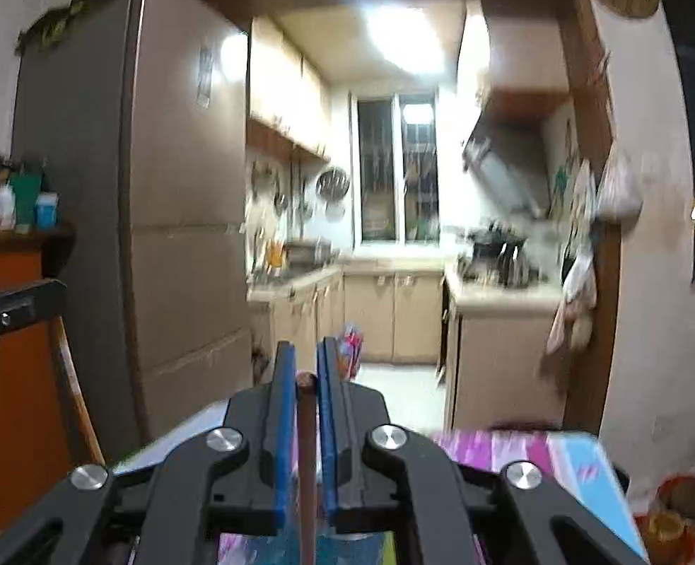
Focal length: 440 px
Along the camera's viewing axis, point [247, 348] is 1.47m out.
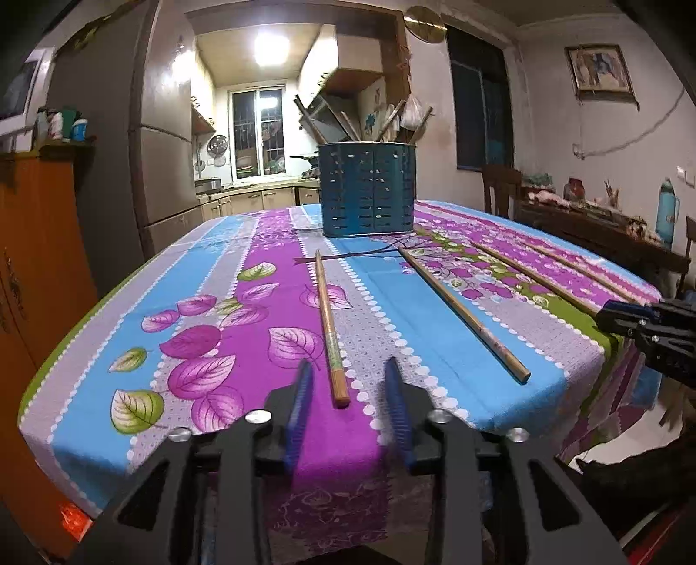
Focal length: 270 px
Along the camera's viewing axis, point [456, 104] is 1.48m out.
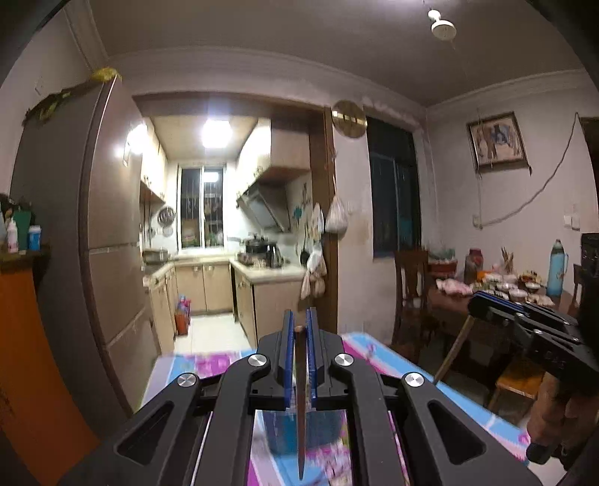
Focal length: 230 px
Along the camera's viewing axis, point [161, 237] is 3.02m out.
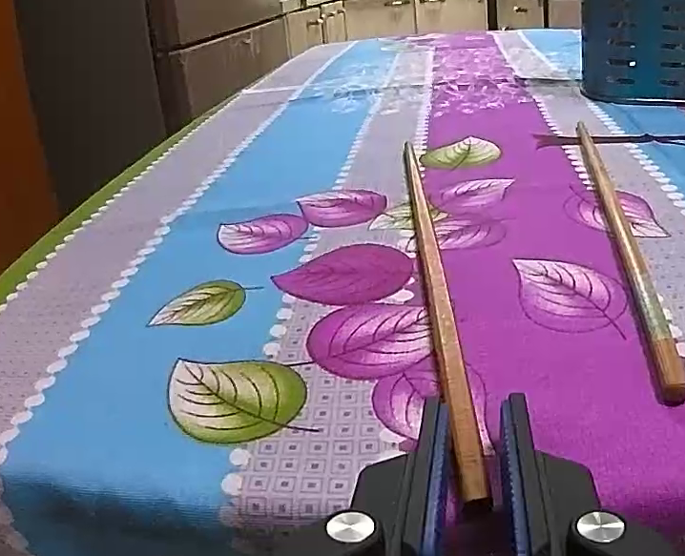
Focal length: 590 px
Along the camera's viewing axis, point [172, 162] is 0.37m out.
